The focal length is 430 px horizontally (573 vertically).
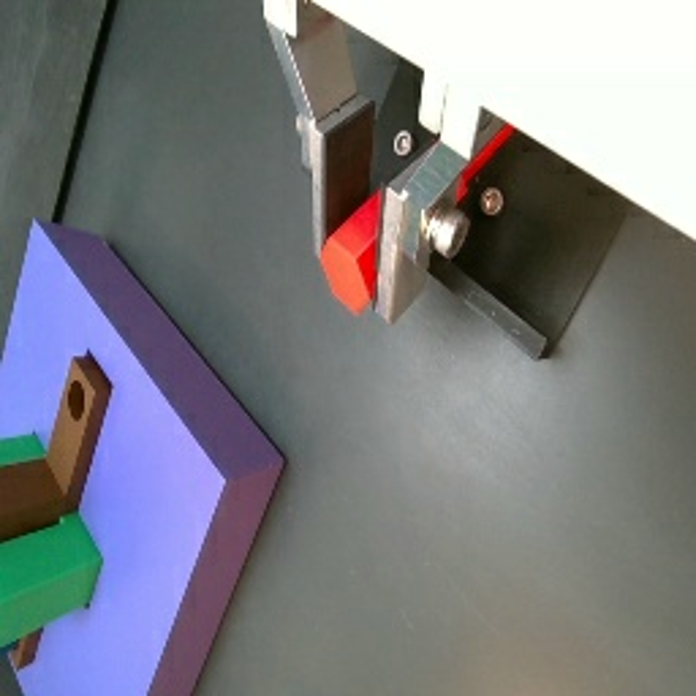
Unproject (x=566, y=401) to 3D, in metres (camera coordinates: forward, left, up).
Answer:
(0.186, -0.100, -0.016)

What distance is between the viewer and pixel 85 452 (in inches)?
10.45

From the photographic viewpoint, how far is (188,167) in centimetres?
30.7

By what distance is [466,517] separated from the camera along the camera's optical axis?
0.678ft

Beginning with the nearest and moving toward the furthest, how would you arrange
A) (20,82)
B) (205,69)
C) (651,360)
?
(651,360) → (205,69) → (20,82)

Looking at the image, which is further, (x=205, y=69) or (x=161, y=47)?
(x=161, y=47)

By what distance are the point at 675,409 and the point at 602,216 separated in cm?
6.4

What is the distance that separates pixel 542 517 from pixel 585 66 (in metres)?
0.17

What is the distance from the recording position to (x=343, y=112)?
13.7 cm

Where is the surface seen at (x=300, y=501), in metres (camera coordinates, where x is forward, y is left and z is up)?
(0.256, 0.024, -0.068)

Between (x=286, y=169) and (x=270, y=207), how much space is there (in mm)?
21

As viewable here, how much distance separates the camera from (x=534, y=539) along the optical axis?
0.19m

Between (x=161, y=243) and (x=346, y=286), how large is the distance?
222mm

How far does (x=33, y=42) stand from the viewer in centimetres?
34.4

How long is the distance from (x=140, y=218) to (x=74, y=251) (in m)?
0.05

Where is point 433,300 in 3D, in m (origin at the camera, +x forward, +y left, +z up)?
(0.216, -0.048, 0.019)

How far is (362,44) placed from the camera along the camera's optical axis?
0.775 ft

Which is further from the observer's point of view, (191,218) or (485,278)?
(191,218)

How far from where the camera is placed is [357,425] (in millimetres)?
237

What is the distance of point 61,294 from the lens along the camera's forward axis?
29.1 cm

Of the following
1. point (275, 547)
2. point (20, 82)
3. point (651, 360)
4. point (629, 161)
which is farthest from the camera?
point (20, 82)

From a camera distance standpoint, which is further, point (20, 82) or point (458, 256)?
point (20, 82)

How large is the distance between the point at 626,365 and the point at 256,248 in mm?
206
